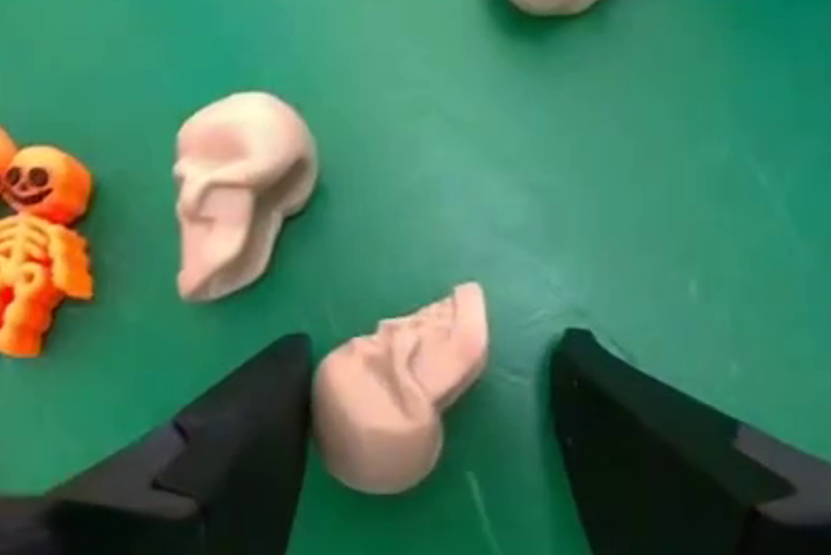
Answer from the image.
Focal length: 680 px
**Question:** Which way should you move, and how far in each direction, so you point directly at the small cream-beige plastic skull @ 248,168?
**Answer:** Translate 2.9 cm to the left and 3.1 cm up.

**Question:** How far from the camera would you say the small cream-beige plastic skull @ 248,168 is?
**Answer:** 10.2 cm from the camera.

